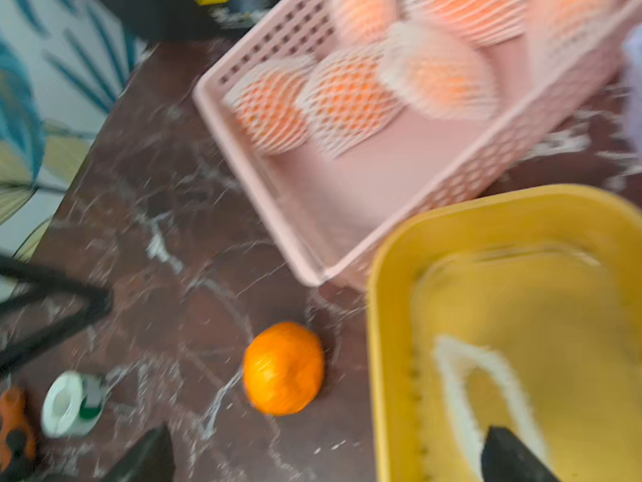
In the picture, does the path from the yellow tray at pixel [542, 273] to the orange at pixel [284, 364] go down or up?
down
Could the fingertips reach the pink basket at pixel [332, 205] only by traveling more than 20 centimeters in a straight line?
yes
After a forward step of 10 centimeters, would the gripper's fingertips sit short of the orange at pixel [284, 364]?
yes
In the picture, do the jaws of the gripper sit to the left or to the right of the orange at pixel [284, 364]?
right
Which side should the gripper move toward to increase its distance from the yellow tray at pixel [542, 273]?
left
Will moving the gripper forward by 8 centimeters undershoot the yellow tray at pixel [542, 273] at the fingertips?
yes
